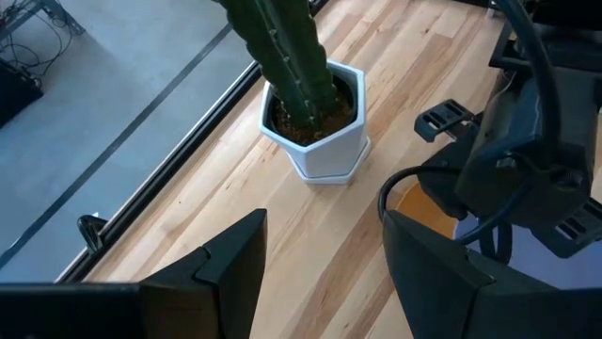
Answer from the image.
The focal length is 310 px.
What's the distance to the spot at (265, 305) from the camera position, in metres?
0.414 m
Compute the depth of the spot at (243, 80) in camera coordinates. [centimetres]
59.3 cm
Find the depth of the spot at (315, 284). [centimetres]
41.3 cm
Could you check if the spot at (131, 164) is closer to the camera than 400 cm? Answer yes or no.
yes
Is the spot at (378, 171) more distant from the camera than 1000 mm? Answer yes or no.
no
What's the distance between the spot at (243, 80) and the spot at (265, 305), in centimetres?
40.8 cm
